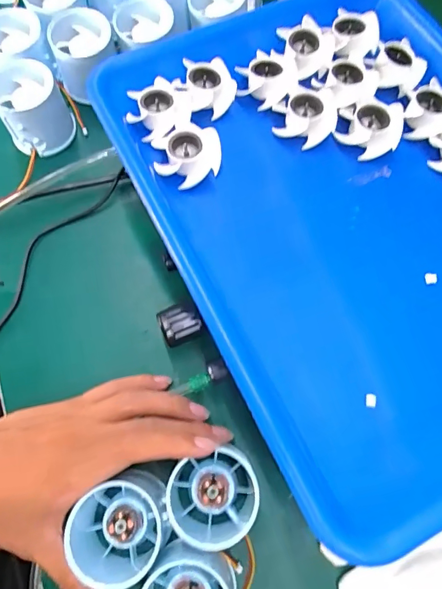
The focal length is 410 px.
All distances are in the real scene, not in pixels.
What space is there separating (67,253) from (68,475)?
177 millimetres

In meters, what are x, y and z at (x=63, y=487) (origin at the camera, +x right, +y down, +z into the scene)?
(-0.084, 0.104, 0.218)

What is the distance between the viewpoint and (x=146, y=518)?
24.7 centimetres

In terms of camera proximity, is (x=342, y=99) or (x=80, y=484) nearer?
(x=80, y=484)

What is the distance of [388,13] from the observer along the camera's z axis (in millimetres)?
323

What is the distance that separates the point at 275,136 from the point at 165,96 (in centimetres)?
8.0

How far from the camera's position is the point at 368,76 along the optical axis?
0.29 meters

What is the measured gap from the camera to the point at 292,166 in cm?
28.1

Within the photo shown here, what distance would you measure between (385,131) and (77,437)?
0.899 feet

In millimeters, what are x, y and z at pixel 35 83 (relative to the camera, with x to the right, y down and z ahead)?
(-152, -174, 333)

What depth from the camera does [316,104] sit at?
280mm

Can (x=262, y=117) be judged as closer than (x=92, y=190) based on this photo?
Yes

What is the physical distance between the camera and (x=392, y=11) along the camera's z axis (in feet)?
1.06

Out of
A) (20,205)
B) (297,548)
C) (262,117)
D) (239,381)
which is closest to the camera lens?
(239,381)

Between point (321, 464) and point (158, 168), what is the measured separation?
0.672 ft

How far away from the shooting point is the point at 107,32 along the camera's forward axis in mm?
342

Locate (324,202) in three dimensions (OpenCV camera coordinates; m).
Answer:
(0.070, -0.063, 0.275)

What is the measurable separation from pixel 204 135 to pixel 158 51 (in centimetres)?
8.6

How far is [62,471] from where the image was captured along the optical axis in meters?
0.22

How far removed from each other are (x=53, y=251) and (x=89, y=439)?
0.537ft

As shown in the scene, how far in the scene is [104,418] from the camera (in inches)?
9.82

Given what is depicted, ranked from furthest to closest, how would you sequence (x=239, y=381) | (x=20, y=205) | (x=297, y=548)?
(x=20, y=205) > (x=297, y=548) > (x=239, y=381)
